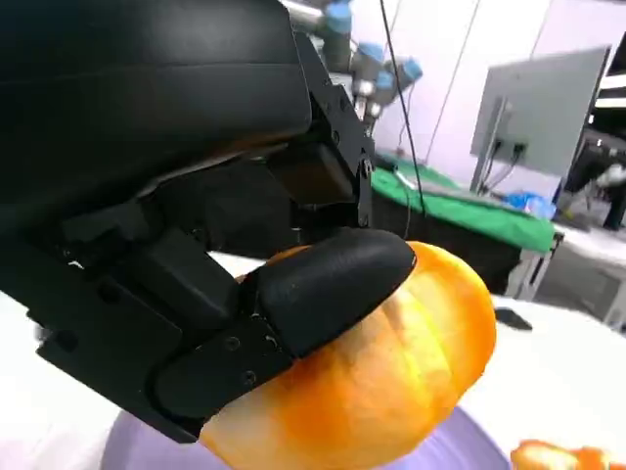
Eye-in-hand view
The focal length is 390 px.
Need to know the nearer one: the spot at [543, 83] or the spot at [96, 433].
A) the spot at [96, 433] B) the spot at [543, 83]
A
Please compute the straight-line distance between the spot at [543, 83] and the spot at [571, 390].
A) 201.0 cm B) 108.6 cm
B
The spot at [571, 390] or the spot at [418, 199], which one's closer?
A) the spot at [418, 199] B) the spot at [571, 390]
B
